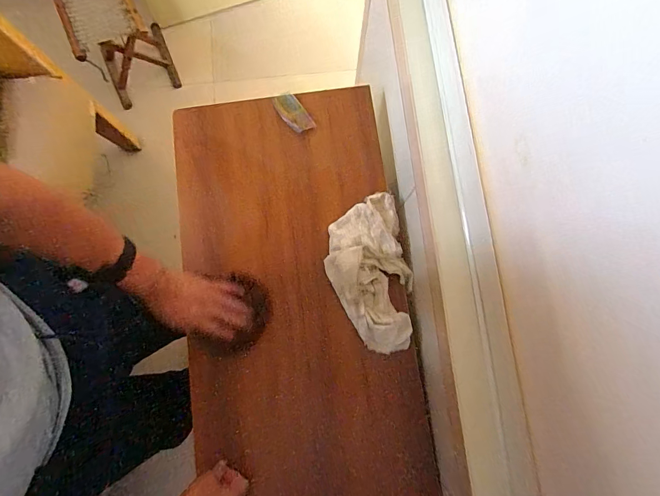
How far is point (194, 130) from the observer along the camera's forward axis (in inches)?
26.91

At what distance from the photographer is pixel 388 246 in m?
0.64

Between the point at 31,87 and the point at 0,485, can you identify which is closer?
the point at 0,485

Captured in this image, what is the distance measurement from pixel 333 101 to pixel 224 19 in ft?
3.79

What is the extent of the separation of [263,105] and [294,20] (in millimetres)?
1094

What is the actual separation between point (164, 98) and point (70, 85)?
19.29 inches

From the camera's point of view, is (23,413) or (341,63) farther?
(341,63)

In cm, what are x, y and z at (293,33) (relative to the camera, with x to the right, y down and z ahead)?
(-15.8, -91.7, 153.8)

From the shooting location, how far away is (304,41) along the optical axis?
5.019 ft

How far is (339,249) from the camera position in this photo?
62.8 centimetres

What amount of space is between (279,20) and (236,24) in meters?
0.18

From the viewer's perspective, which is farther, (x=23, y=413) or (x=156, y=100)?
(x=156, y=100)

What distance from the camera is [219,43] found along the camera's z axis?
59.71 inches

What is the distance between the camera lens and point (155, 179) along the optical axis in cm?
158.8

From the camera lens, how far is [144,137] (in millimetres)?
1490

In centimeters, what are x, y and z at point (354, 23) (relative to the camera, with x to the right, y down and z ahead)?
(10.3, -93.2, 149.4)

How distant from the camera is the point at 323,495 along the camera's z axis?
2.408 feet

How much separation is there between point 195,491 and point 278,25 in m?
1.66

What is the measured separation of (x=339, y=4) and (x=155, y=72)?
0.81 m

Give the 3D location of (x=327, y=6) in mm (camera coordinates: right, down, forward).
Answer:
(-11, -1038, 1544)

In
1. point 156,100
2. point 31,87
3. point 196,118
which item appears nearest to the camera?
point 196,118

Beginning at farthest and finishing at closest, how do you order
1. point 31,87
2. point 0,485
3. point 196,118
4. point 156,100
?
point 156,100 → point 31,87 → point 196,118 → point 0,485

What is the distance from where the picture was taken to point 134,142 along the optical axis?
4.445ft
